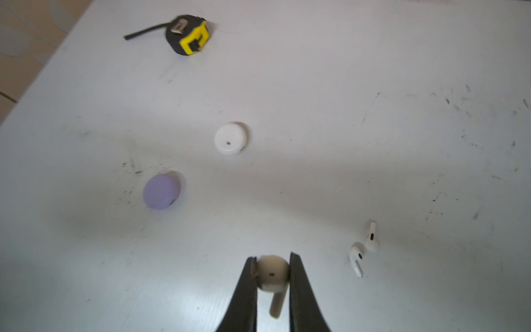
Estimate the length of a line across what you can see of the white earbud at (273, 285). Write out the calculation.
True size ~ 3.2 cm
Edge pixels: (273, 255), (273, 316)
Size in the image = 316 - 255 = 61 px
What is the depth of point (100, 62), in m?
0.407
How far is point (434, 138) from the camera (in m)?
0.266
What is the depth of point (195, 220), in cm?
27.1
